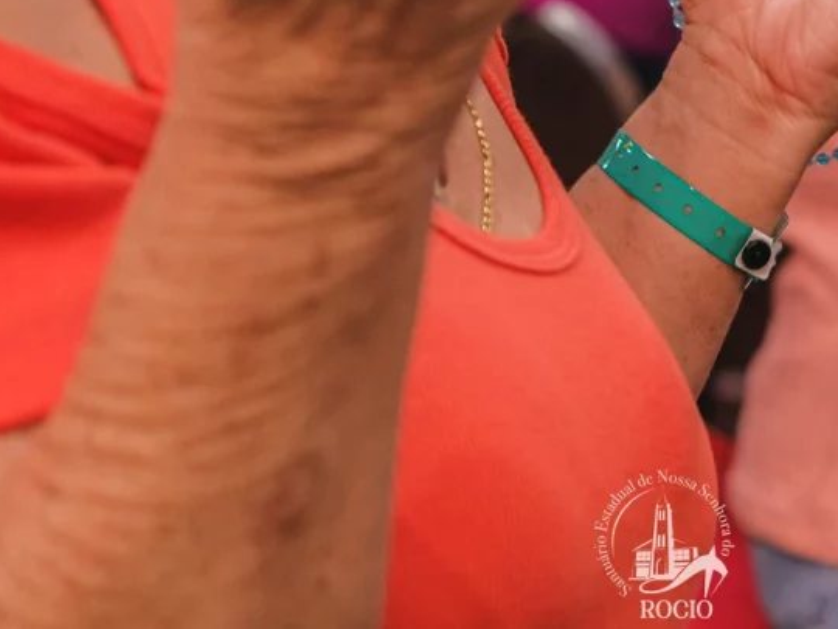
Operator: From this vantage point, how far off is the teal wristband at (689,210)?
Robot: ~709 mm
